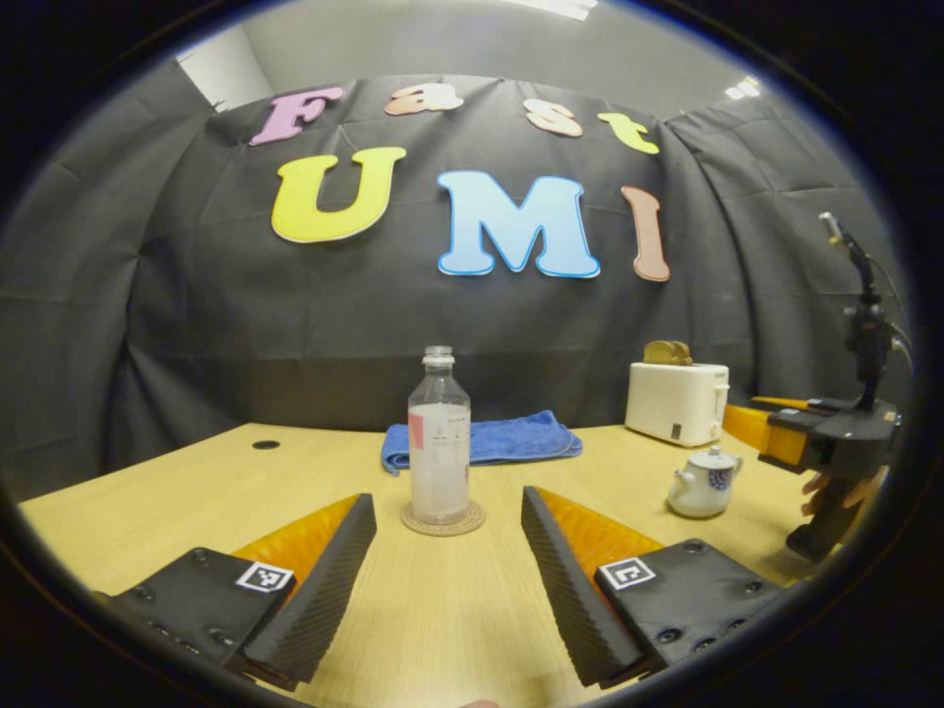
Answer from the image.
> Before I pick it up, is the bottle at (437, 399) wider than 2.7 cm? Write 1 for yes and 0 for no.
1
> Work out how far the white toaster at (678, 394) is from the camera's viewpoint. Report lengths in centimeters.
44.6
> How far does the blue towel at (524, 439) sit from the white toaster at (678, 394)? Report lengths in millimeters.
307
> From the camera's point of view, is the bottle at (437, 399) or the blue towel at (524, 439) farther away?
blue towel
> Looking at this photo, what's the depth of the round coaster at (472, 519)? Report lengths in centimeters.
30.6
